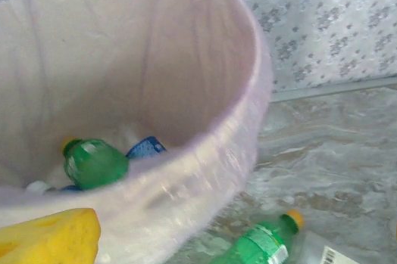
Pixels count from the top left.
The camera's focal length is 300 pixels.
distance from fingertips to the glossy green plastic bottle at 250,263 = 29 cm
